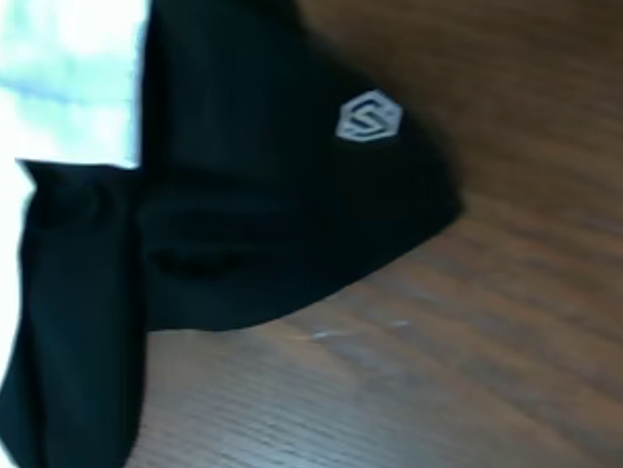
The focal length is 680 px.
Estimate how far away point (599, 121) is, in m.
0.207
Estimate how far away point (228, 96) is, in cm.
21.4
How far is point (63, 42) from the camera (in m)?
0.199
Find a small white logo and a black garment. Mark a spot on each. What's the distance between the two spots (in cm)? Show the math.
Small white logo: pixel (369, 112), depth ≈ 20.8 cm
Black garment: pixel (199, 243), depth ≈ 21.4 cm
Difference in the image plane ≈ 6.6 cm
Depth difference = 21.4 - 20.8 = 0.6 cm
Straight-line distance = sqrt(difference in the image plane^2 + depth difference^2) = sqrt(6.6^2 + 0.6^2) = 6.6 cm
